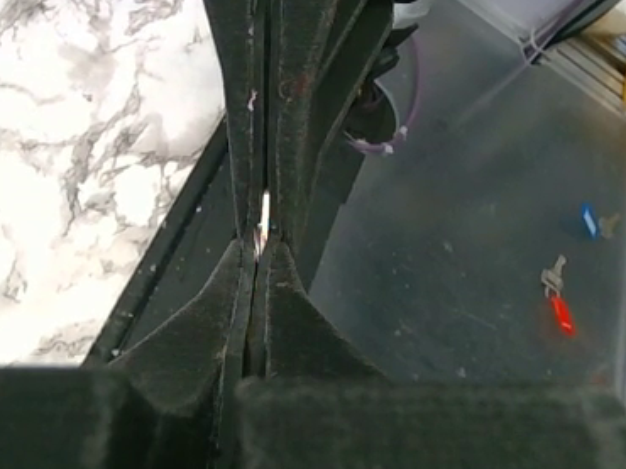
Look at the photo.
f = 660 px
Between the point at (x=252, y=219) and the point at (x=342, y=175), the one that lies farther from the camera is the point at (x=342, y=175).
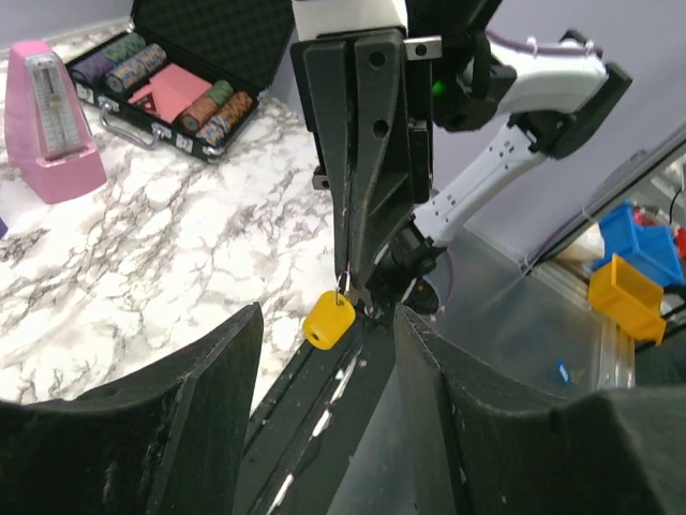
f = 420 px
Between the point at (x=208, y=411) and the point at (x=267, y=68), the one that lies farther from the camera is the point at (x=267, y=68).
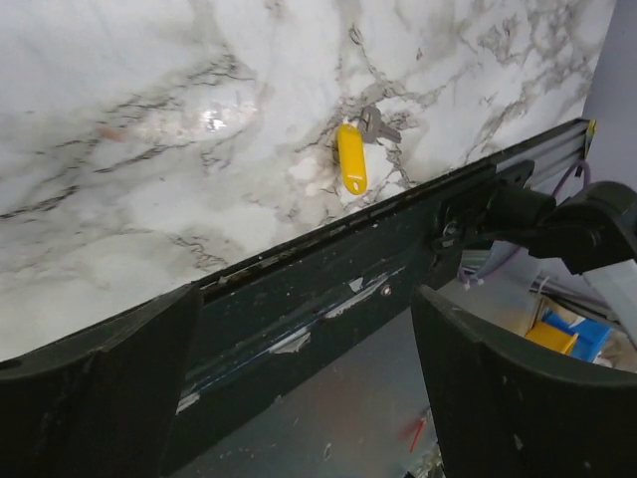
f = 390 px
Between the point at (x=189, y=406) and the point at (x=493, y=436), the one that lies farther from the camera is the point at (x=189, y=406).
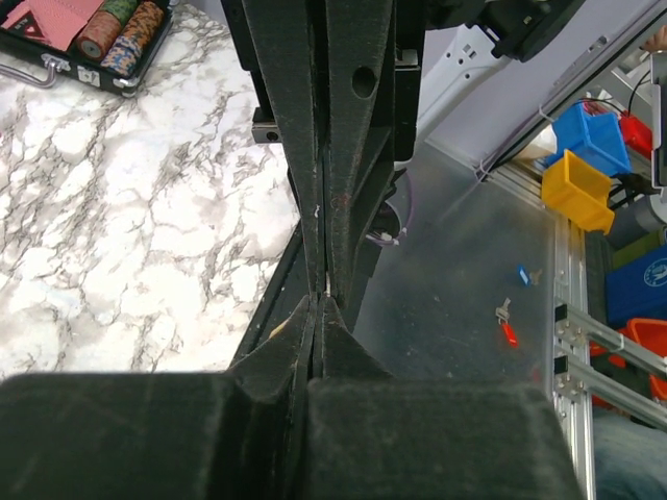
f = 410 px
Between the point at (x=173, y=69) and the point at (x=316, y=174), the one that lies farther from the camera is the point at (x=173, y=69).
